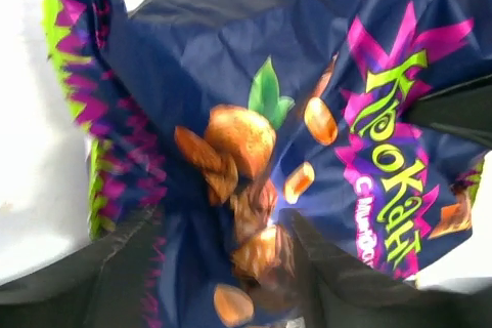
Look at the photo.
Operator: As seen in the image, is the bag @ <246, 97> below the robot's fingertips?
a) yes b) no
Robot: b)
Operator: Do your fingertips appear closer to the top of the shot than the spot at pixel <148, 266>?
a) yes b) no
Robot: a)
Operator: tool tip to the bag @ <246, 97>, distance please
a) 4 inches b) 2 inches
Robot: b)
